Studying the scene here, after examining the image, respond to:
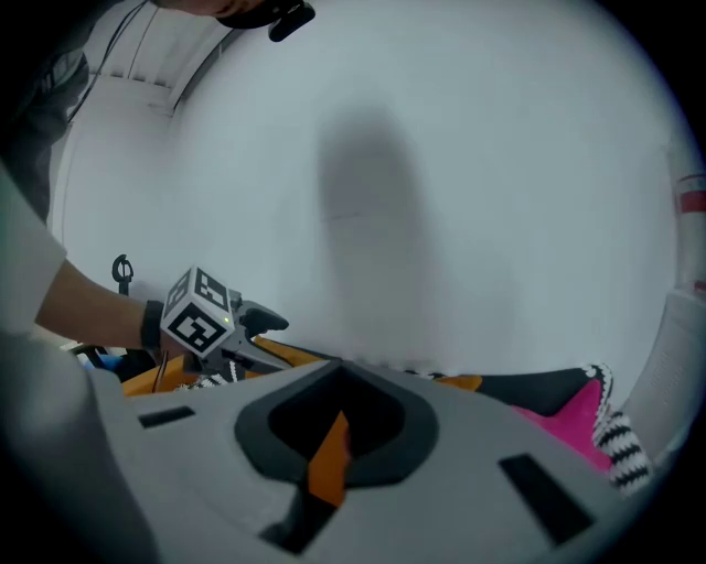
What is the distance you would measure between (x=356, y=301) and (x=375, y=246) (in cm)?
14.0

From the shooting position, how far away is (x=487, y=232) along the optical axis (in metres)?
0.255

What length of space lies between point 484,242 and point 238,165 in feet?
2.808

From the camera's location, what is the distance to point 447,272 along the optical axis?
11.90 inches

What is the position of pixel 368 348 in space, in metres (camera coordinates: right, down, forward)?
(0.057, 0.172, 0.413)

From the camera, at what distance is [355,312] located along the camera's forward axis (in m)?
0.411

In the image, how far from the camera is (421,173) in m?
0.286

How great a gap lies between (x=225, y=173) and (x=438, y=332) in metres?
1.001

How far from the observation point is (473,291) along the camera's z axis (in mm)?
284

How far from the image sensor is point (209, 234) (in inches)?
28.75

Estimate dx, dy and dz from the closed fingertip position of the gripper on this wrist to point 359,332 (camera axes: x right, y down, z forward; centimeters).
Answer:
(3.8, 7.5, 31.1)

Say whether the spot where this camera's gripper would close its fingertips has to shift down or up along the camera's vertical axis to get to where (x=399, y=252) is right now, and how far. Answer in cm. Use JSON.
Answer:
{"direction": "up", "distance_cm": 11.5}

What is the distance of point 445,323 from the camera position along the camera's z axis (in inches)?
12.60

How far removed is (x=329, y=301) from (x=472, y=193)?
0.409 meters

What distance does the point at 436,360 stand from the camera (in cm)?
33.9

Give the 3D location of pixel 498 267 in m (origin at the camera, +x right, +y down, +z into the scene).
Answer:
(0.289, -0.029, 0.255)

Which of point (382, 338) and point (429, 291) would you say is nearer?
point (429, 291)

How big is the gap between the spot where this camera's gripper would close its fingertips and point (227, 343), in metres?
0.172

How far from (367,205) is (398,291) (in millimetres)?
202

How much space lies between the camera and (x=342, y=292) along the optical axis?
41.7 cm

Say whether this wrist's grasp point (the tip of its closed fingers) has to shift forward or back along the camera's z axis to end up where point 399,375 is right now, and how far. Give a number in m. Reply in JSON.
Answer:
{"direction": "back", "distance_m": 0.022}

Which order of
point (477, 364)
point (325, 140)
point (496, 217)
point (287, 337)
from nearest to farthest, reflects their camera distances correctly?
point (496, 217)
point (477, 364)
point (325, 140)
point (287, 337)

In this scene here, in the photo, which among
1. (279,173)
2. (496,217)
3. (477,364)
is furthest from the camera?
(279,173)

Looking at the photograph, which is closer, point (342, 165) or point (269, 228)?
point (342, 165)

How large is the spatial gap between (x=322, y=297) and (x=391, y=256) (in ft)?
0.703

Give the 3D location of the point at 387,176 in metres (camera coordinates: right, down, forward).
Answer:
(0.087, -0.225, 0.316)

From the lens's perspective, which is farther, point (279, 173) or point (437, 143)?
point (279, 173)
